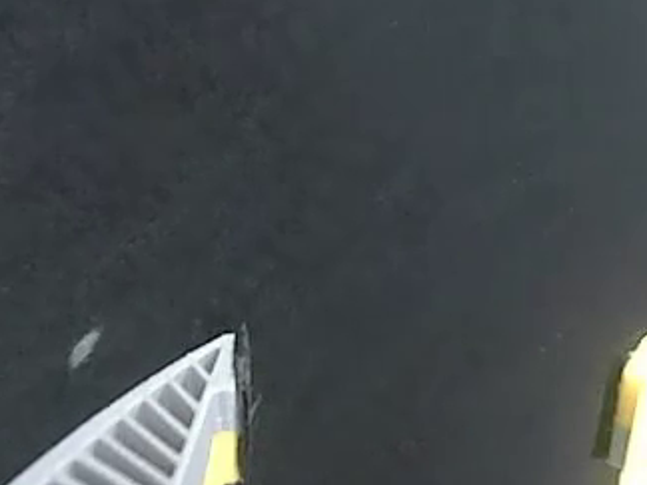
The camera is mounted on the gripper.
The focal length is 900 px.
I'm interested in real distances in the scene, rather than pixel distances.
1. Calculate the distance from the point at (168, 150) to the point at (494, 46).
149 mm.
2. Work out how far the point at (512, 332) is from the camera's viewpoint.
306 mm.
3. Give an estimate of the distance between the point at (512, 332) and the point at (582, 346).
40 mm.
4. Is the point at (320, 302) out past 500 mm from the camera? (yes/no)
No.
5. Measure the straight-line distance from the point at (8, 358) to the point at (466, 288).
153 mm.
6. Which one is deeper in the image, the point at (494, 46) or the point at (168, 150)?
The point at (494, 46).
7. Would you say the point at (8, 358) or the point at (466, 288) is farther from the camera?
The point at (466, 288).
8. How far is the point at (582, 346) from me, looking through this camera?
330 mm.
